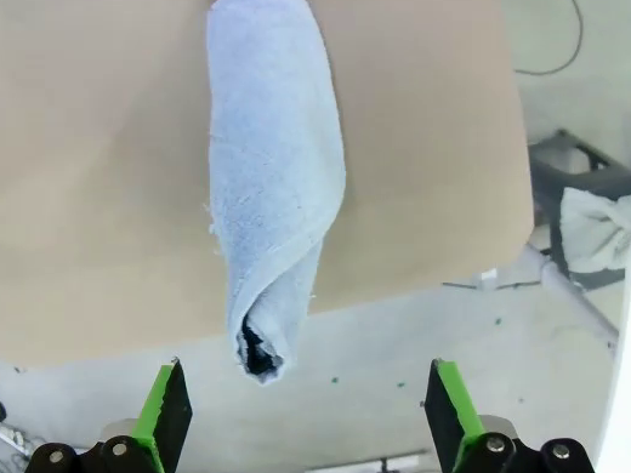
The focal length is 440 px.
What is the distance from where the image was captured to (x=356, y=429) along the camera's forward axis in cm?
158.0

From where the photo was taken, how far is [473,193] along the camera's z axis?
347mm

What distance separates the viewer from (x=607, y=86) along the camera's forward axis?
1.141 metres

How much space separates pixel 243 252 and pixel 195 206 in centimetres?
18.3

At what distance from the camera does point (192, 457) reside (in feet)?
5.386

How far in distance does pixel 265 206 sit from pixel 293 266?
1.12 inches

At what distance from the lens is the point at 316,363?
4.812 feet

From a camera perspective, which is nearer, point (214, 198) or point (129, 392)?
point (214, 198)

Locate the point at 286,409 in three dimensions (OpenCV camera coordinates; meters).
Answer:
(-0.102, 0.638, 1.540)

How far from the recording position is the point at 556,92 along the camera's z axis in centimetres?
115.6

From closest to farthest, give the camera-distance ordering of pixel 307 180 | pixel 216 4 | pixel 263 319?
pixel 263 319
pixel 307 180
pixel 216 4

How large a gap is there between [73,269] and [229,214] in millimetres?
259

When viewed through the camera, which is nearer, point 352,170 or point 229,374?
point 352,170

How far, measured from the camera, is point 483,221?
0.355 meters

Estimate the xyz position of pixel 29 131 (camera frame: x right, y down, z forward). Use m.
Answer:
(-0.250, -0.096, 0.324)

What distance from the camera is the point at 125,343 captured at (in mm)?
398

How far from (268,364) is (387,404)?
1.494 meters

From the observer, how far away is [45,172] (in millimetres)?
337

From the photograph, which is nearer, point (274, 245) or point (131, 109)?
point (274, 245)

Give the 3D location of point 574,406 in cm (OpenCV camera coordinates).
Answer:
(114.3, 72.9, 159.3)

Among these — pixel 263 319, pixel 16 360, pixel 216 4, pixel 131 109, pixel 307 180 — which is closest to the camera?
pixel 263 319

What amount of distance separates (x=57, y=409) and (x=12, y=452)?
2.003 ft

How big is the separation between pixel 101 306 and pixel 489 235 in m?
0.361
